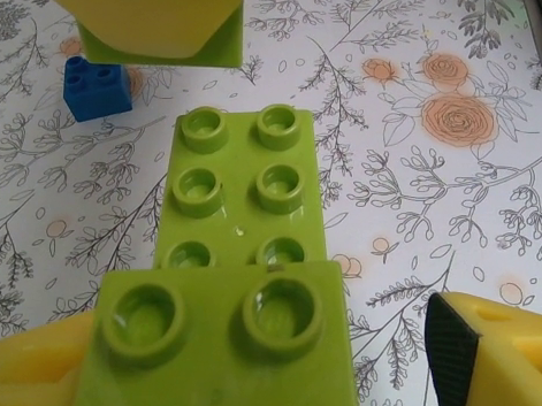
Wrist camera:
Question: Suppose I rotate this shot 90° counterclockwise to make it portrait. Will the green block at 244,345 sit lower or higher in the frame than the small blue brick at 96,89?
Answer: Higher.

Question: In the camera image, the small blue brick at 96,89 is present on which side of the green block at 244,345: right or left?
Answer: Left.

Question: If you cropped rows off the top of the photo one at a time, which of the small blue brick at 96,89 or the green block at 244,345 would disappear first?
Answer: The small blue brick.

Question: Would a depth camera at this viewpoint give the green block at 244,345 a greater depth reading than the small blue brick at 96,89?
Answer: No.

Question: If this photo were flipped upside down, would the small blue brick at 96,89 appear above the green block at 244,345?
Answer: No.

